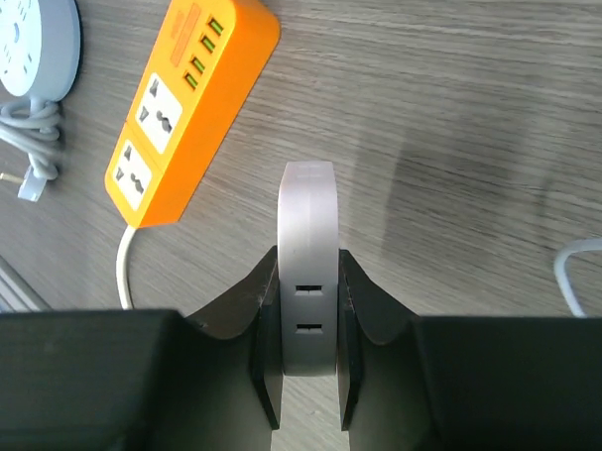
right or left: where does the white adapter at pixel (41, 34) have to go to get to the orange strip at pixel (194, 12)?

Right

Taking the orange strip as the reference, is the white adapter closer or farther from the camera's point of view?

Farther

